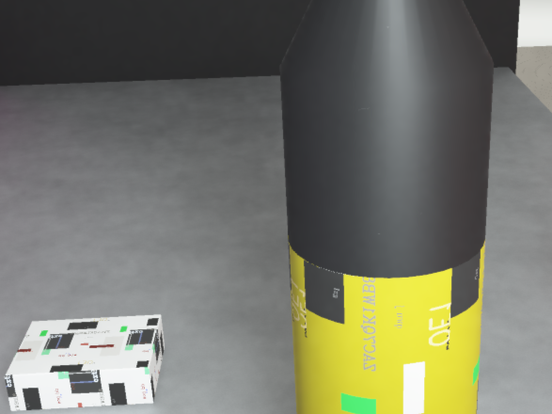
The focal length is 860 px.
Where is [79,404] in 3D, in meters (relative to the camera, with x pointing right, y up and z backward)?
(-0.122, -0.123, -0.537)

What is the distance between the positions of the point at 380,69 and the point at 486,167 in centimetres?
7.0

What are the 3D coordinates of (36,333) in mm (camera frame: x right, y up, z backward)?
(-159, -84, -573)

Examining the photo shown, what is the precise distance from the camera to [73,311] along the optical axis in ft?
2.144

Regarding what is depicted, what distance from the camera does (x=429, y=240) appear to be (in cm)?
33.9

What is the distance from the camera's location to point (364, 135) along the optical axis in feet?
1.058

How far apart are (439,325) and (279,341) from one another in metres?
0.255

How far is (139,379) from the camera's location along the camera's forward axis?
0.530 m

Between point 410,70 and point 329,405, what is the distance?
15.5cm

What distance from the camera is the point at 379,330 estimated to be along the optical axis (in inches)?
13.91

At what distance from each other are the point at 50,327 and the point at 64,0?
816 mm

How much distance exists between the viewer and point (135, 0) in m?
1.276

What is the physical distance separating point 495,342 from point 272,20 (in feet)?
2.645

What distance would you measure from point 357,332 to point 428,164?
0.079 m

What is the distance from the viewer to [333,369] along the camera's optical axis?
370 millimetres

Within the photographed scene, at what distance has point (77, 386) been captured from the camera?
0.532 metres

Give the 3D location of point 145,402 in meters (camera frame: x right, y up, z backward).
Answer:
(-0.082, -0.122, -0.537)

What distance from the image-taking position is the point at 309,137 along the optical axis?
337mm
